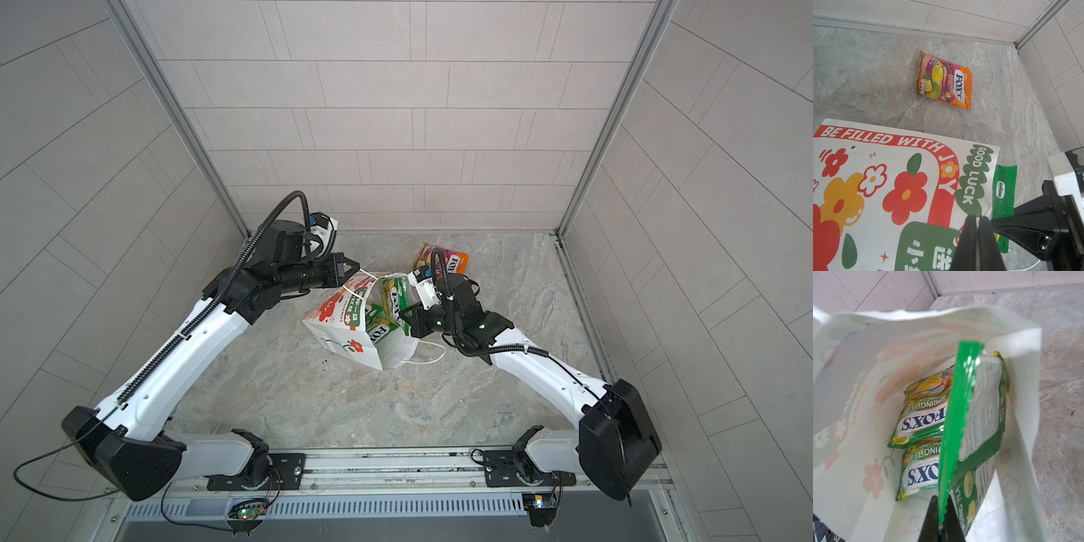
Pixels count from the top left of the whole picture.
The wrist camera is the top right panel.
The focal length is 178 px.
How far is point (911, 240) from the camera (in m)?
0.154
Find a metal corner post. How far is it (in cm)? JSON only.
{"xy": [1059, 1], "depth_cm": 66.6}
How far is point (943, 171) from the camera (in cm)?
18.9
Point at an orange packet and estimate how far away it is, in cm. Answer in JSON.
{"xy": [945, 80], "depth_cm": 49.4}
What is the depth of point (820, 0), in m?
0.392
